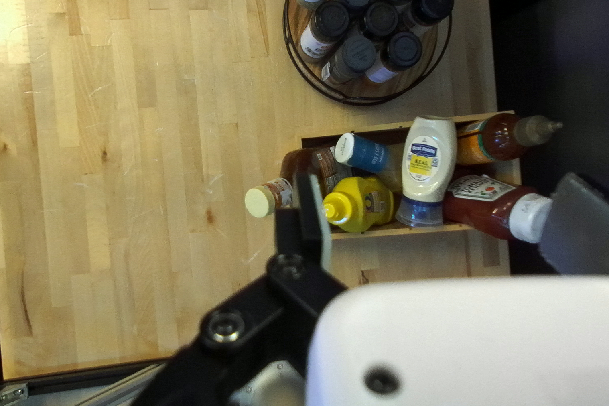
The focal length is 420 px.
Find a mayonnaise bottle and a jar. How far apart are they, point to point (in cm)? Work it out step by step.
Mayonnaise bottle: at (430, 141), depth ≈ 50.9 cm
Jar: at (398, 57), depth ≈ 50.8 cm
Offset across the image ≈ 10.9 cm
Depth offset = 50.9 - 50.8 = 0.1 cm
Straight-line distance = sqrt(offset across the image^2 + depth offset^2) = sqrt(10.9^2 + 0.1^2) = 10.9 cm
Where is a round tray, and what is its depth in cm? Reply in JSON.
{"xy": [358, 92], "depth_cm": 61.6}
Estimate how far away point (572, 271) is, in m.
0.14
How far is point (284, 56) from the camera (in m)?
0.63
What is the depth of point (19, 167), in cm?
59.1
